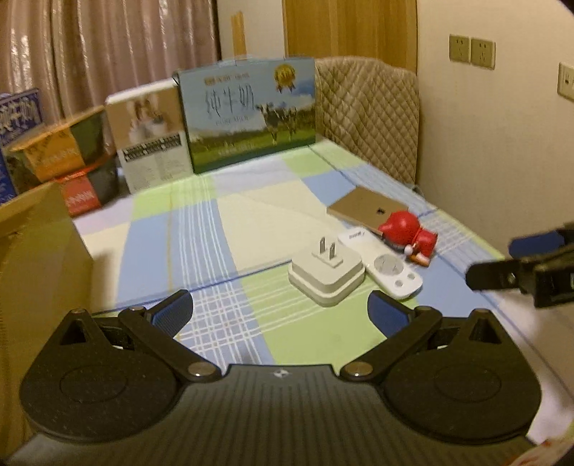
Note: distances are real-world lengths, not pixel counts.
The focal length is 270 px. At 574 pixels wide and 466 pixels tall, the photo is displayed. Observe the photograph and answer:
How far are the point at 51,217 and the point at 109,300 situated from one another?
0.114m

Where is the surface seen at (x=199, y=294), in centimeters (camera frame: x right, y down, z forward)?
(-8.4, 7.0, 26.1)

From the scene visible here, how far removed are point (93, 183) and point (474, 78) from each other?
99.1 cm

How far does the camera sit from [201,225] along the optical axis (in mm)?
357

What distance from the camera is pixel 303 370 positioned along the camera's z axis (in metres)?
0.060

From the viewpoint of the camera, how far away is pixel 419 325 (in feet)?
0.258

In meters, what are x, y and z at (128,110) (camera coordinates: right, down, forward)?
(-0.258, -0.195, 0.367)

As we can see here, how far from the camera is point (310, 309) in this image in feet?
0.787

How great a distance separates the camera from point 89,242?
0.335 metres

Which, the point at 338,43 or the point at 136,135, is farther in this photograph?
the point at 338,43

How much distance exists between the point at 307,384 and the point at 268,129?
509 millimetres

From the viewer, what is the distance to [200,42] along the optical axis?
43.76 inches

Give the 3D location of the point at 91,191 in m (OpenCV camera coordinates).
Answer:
(-0.336, -0.062, 0.386)

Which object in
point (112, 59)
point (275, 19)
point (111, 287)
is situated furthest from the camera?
point (112, 59)

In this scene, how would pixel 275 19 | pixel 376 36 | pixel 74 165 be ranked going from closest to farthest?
pixel 74 165 < pixel 275 19 < pixel 376 36

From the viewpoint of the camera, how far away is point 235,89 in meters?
0.432

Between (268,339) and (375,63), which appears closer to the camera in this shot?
(268,339)

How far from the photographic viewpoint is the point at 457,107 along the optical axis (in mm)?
655

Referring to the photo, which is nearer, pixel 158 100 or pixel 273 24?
pixel 158 100

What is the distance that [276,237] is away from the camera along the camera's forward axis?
327 millimetres

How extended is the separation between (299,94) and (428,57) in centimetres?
58.0

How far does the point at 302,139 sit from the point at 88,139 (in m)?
0.426

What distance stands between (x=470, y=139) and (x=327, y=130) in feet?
1.559
